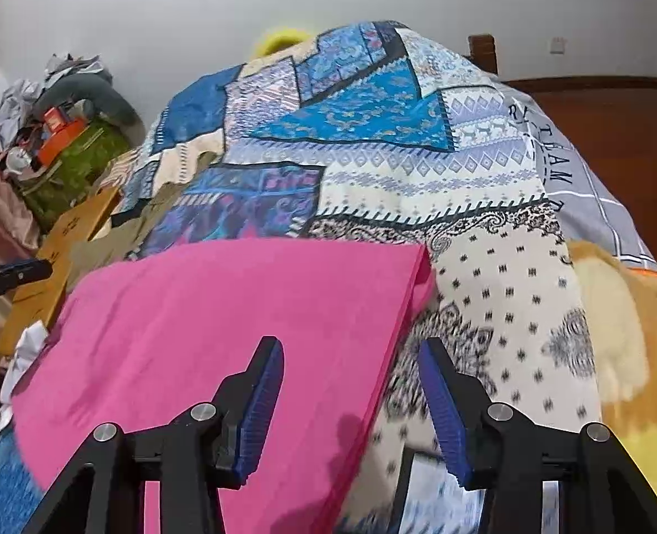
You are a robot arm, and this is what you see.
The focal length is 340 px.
Prompt: If I'm looking through this camera, how far away is the pink pants near x=226, y=333?
[A] 5.4 centimetres [B] 39.8 centimetres [C] 20.4 centimetres [D] 10.5 centimetres
Response: [C]

Prompt: Depth-wise, which is further back, pixel x=467, y=350 or pixel x=261, y=27?
[A] pixel x=261, y=27 [B] pixel x=467, y=350
Response: [A]

Prompt: Less than 100 centimetres between the lens and pixel x=256, y=40?
[A] No [B] Yes
Response: [A]

Prompt: Identify whichever of pixel x=536, y=94 and pixel x=187, y=382 lies farther from the camera.
[A] pixel x=536, y=94 [B] pixel x=187, y=382
Response: [A]

Prompt: which of pixel x=450, y=85 and pixel x=186, y=18 does the camera see from farther away
[A] pixel x=450, y=85 [B] pixel x=186, y=18
Response: [B]

Prompt: How far does the pink pants near x=226, y=333 sit from pixel x=467, y=350?
[A] 24.1 centimetres [B] 10.9 centimetres [C] 35.7 centimetres [D] 16.2 centimetres
Response: [D]

